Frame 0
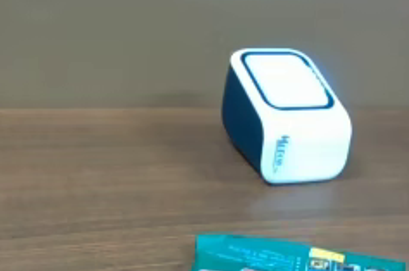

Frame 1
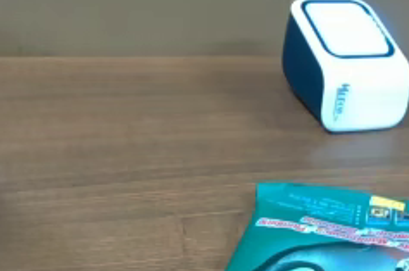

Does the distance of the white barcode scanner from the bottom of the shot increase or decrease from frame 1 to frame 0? decrease
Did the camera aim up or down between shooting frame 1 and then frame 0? up
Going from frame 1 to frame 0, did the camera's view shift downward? no
